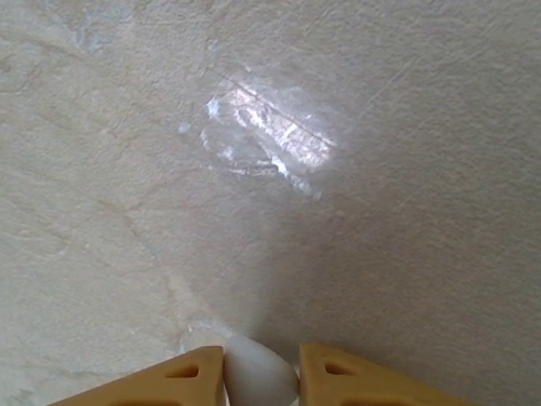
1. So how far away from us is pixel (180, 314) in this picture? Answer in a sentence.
I'd estimate 11.0 cm.
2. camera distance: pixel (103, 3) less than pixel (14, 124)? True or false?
true
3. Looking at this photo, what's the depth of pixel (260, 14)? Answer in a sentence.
Pixel (260, 14) sits about 7.5 cm away.
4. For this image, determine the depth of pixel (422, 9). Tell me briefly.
Close to 6.4 cm.
